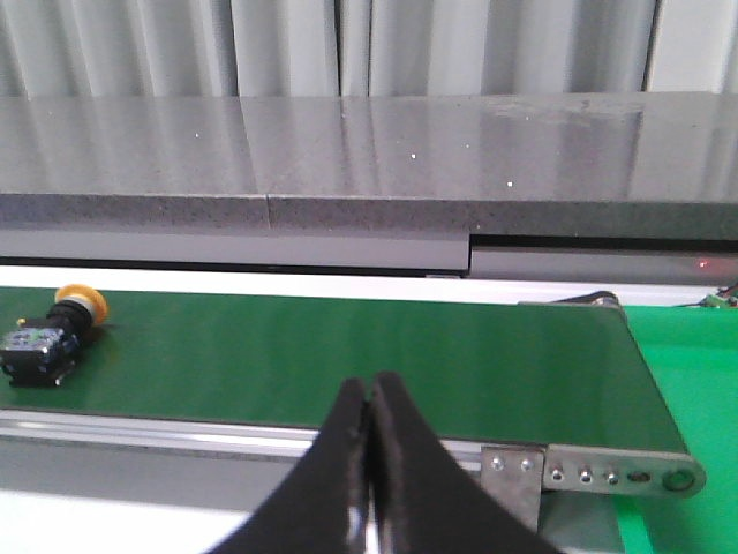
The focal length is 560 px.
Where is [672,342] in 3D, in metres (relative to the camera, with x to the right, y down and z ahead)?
(0.264, 0.068, 0.502)

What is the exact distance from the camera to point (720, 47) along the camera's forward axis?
1.073m

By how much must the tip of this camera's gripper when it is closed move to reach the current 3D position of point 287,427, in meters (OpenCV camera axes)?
(-0.052, 0.066, 0.223)

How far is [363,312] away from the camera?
1.463ft

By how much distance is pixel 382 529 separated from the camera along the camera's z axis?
0.091m

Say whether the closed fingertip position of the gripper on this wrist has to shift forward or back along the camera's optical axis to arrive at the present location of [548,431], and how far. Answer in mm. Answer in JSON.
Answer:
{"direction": "forward", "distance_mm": 203}

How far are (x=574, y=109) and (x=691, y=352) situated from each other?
0.640 metres

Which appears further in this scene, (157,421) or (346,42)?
(346,42)

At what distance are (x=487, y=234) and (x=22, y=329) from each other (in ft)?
1.459

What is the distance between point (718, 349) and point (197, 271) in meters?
0.553

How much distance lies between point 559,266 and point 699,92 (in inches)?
29.16

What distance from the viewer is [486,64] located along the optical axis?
1.167 metres

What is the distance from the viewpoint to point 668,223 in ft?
1.889

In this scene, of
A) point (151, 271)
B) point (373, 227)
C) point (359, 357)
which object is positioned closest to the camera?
point (359, 357)

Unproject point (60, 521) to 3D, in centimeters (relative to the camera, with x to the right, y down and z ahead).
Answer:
(-20.4, 16.7, 37.1)

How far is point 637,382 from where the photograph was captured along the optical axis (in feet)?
1.163

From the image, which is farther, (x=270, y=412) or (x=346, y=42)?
(x=346, y=42)

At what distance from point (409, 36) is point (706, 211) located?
2.526ft

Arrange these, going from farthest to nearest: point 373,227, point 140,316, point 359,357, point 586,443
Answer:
point 373,227 > point 140,316 > point 359,357 > point 586,443

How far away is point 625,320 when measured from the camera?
0.420 m

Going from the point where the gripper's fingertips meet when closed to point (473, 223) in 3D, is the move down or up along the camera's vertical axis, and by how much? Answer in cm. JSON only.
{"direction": "up", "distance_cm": 7.7}

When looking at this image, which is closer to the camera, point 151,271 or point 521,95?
point 151,271

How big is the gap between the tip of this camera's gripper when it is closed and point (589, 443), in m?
0.234

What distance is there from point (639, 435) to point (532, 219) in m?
0.317

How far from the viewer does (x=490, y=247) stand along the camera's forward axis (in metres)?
0.637

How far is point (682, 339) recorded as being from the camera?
0.500 meters

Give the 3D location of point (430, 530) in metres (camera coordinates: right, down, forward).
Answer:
(0.006, 0.030, 0.064)
